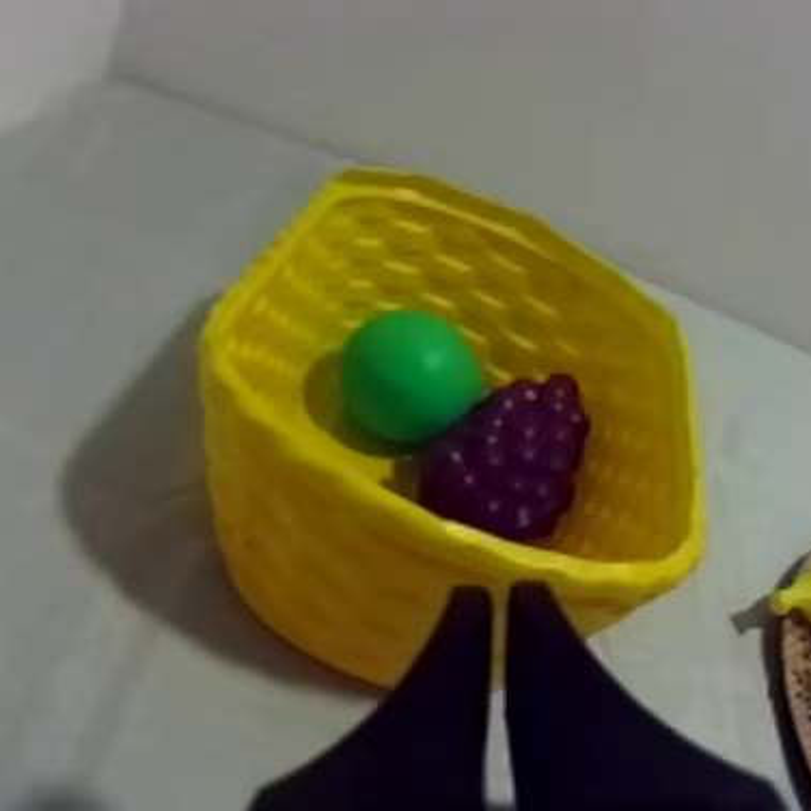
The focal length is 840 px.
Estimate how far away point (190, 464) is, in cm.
35.8
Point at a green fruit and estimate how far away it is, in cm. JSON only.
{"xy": [413, 387], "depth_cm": 38.3}
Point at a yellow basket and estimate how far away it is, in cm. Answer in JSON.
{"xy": [348, 561], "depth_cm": 25.4}
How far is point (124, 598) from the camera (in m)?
0.295
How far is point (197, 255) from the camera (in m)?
0.483
